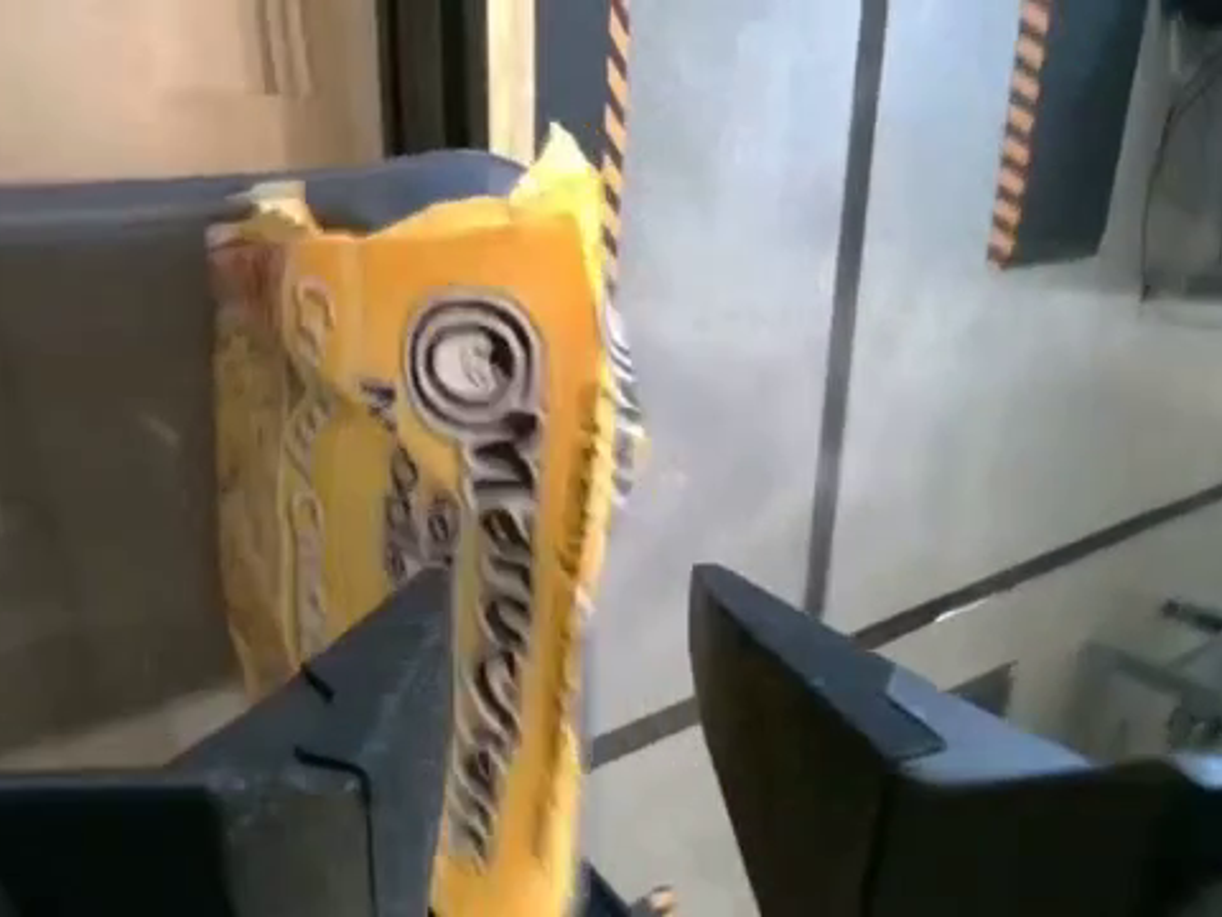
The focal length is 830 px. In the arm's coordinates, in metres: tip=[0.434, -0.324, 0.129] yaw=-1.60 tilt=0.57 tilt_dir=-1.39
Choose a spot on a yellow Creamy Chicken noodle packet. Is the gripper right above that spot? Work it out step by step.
Yellow Creamy Chicken noodle packet: at (428, 434)
Where the gripper would land: (527, 564)
Error right in the picture ≈ -0.006 m
Error up in the picture ≈ 0.017 m
Picture right, in the arm's axes = (cos(yaw), sin(yaw)) = (cos(-1.60), sin(-1.60)) = (-0.029, -1.000)
Picture up, in the arm's axes = (-sin(yaw), cos(yaw)) = (1.000, -0.029)
Move = error right × picture right + error up × picture up = -0.006 × (-0.029, -1.000) + 0.017 × (1.000, -0.029) = (0.017, 0.006) m
New position = tip + move = (0.434, -0.324) + (0.017, 0.006) = (0.451, -0.318) m
Distance to move = √(0.017² + 0.006²) = 0.018 m
Lined up (within 0.02 m)? 0.018 < 0.02, so yes
